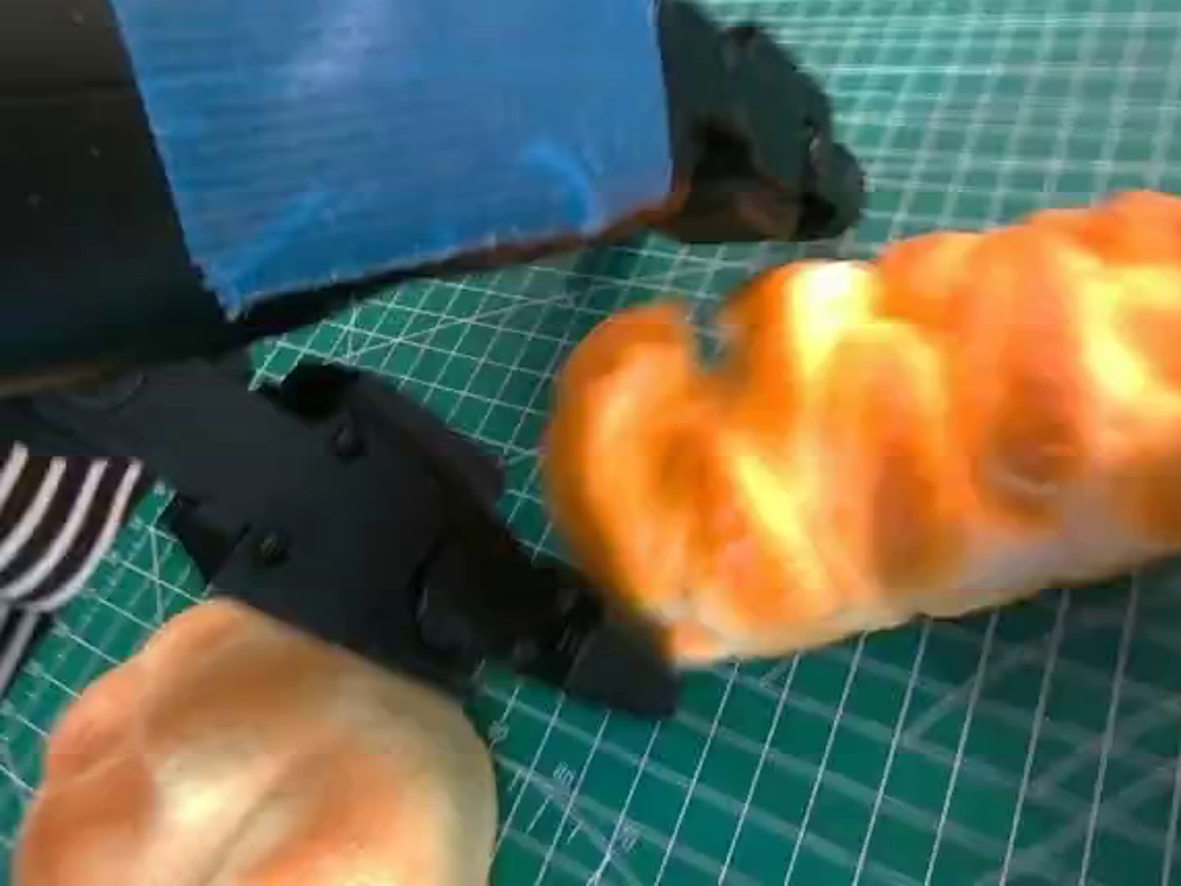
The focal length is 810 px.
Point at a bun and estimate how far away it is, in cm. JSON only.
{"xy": [250, 763], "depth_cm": 11.4}
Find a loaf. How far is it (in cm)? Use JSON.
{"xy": [928, 422], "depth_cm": 10.4}
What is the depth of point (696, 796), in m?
0.134
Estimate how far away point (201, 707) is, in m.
0.120
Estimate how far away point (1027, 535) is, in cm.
10.2
